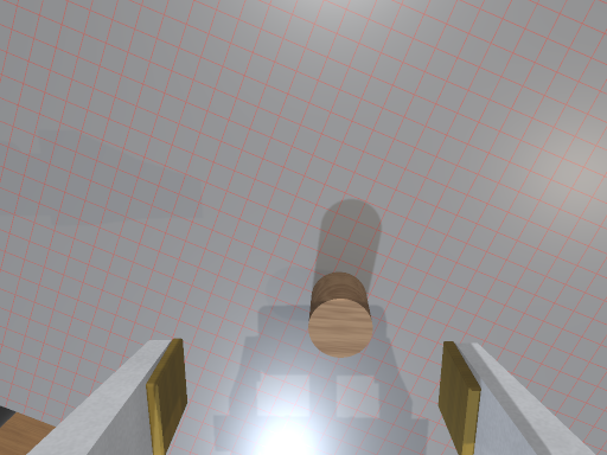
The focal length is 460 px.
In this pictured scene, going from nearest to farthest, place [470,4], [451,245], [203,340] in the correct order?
[470,4] < [451,245] < [203,340]

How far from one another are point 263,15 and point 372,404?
0.223 m

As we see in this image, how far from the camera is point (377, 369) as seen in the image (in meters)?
0.268

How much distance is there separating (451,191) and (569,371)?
5.00 inches

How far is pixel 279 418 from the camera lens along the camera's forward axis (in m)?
0.280

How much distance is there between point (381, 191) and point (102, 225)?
0.507ft

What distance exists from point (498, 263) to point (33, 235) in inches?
10.17

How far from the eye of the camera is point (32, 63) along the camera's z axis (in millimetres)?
237

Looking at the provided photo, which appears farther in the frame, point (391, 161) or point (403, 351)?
point (403, 351)

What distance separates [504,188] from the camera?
0.239 metres

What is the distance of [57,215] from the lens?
256 millimetres

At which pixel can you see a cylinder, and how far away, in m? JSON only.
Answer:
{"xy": [339, 315], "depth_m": 0.221}

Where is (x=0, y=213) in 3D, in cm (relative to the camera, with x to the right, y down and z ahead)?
(-17.0, -0.8, 25.8)

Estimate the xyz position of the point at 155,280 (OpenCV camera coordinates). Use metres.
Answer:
(-0.084, 0.030, 0.262)

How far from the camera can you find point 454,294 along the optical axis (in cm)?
25.4

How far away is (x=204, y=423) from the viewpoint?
28.4 cm

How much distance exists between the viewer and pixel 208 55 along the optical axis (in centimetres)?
23.1
